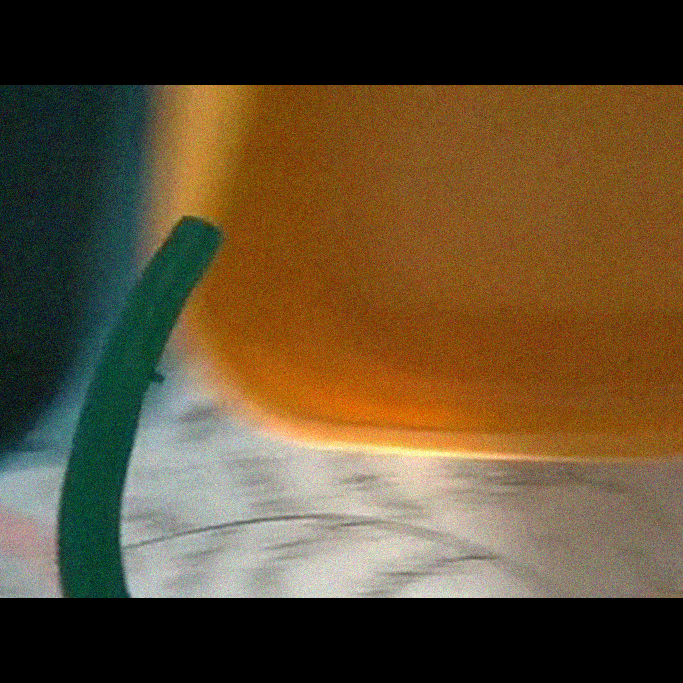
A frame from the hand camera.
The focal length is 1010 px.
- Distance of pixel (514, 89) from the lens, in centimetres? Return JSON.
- {"result_cm": 28.7}
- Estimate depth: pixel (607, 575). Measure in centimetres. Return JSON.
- {"result_cm": 25.7}
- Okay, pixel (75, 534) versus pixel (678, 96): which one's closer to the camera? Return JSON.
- {"result": "pixel (75, 534)"}
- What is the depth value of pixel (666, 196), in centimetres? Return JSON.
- {"result_cm": 26.7}
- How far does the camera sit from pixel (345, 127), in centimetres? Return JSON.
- {"result_cm": 30.1}
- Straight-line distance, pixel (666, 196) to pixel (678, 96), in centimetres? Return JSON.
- {"result_cm": 2.8}
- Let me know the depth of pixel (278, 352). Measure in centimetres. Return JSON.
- {"result_cm": 27.2}
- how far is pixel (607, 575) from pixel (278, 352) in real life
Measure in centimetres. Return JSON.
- {"result_cm": 10.6}
